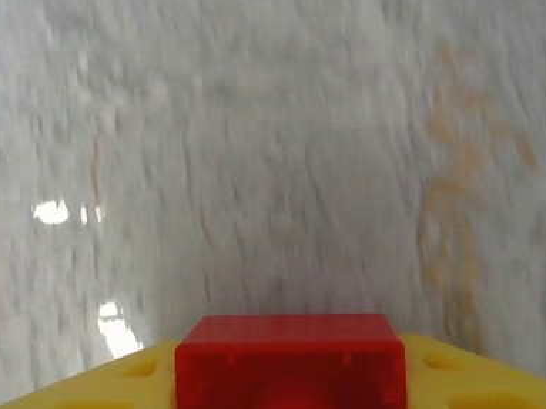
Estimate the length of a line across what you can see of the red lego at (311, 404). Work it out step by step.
Actual span: about 2.9 cm
Edges: (176, 404), (405, 404)
Span in pixels = 405 - 176 = 229 px
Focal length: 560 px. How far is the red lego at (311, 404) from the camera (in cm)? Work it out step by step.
Depth = focal length * actual span / span in pixels = 560 * 2.9 / 229 = 7.1 cm
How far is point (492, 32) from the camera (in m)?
0.10
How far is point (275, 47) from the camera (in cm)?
10.4
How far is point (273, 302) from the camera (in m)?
0.10
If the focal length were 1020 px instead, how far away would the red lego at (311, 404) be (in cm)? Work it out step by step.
Depth = focal length * actual span / span in pixels = 1020 * 2.9 / 229 = 12.9 cm
